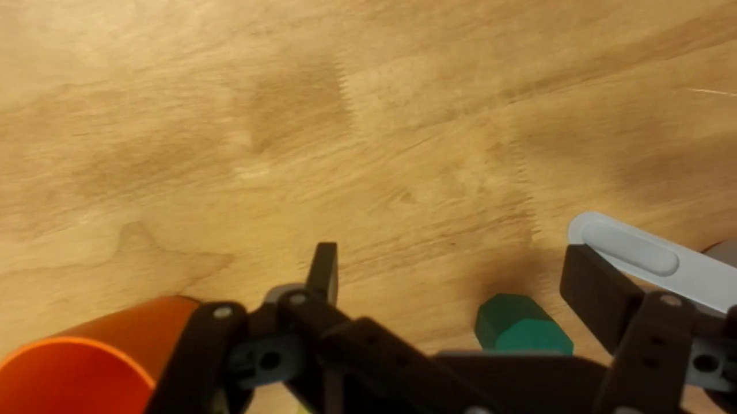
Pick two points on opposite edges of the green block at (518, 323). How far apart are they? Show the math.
Real span ≈ 4.3 cm
Edge pixels: (476, 322), (558, 324)
Span in the image = √((558 − 476)² + (324 − 322)²) = 82 px
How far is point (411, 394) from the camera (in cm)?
7.4
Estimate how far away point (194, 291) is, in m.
0.242
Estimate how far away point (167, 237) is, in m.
0.239
